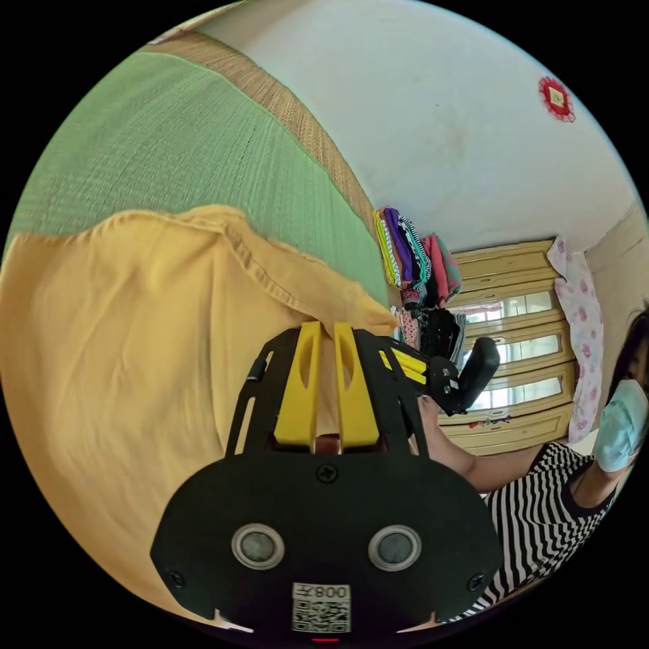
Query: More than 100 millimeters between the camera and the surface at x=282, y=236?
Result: yes
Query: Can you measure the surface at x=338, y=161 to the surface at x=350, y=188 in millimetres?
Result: 85 millimeters
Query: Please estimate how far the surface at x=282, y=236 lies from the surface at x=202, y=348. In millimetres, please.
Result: 146 millimeters
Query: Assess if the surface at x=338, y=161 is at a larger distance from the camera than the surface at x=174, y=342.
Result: yes
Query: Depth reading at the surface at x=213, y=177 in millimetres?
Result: 115 millimeters
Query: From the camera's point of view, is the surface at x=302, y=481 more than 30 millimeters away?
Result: yes
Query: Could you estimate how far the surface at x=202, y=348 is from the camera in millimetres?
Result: 100 millimeters
